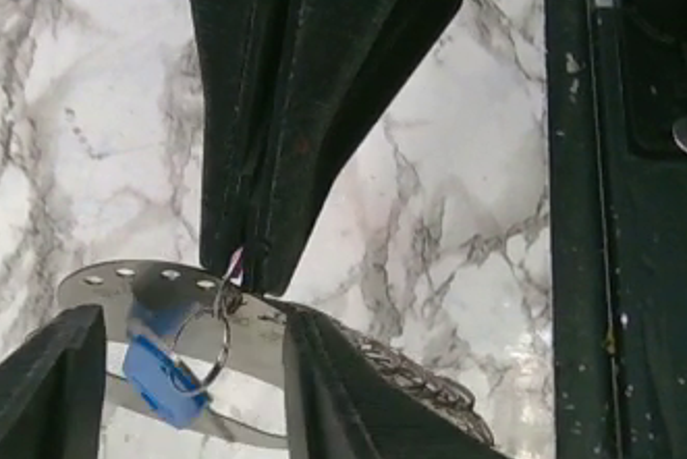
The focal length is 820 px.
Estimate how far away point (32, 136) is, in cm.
47.8
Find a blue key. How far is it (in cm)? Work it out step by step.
Position in the image: (175, 395)
Endpoints: (128, 349), (196, 416)
Size in pixels = sqrt((196 - 128)^2 + (416 - 349)^2) = 95 px
Physical size: about 2.2 cm
Distance = focal length * physical size / size in pixels = 820 * 2.2 / 95 = 19.0 cm
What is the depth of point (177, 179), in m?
0.45
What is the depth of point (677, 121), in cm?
43.5
